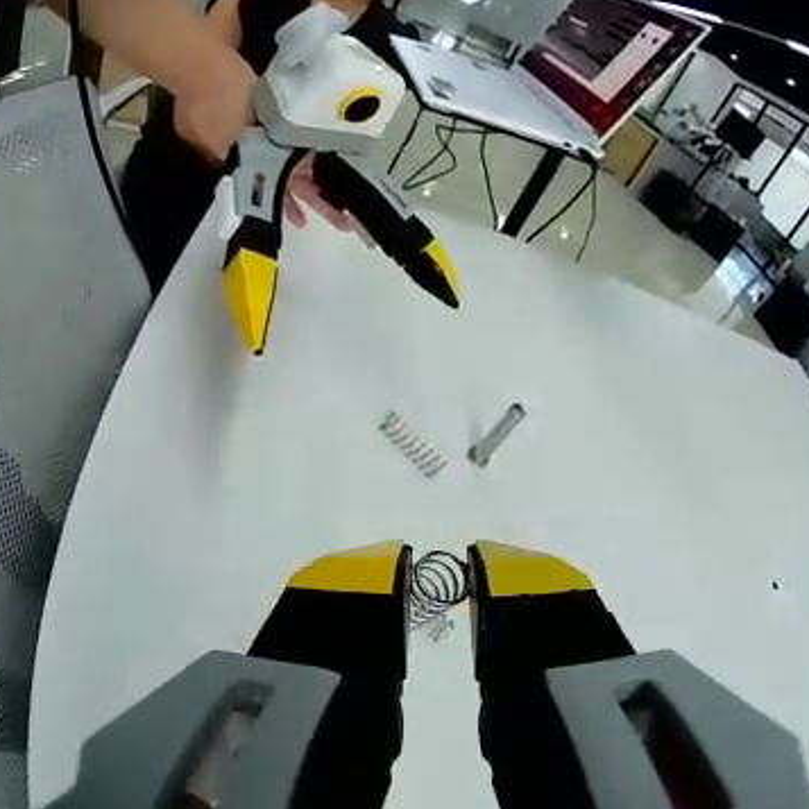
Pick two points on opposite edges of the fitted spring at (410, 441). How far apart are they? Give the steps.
Actual span ≈ 5.3 cm
Edges: (385, 416), (438, 469)
Span in the image = sqrt((438 - 385)^2 + (469 - 416)^2) = 75 px
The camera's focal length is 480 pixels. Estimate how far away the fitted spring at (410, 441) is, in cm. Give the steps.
Depth = focal length * actual span / span in the image = 480 * 5.3 / 75 = 33.9 cm
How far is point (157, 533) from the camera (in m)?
0.21
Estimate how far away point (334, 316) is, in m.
0.40
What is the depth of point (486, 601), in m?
0.09
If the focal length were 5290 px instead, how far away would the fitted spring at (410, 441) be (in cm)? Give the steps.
Depth = focal length * actual span / span in the image = 5290 * 5.3 / 75 = 373.8 cm
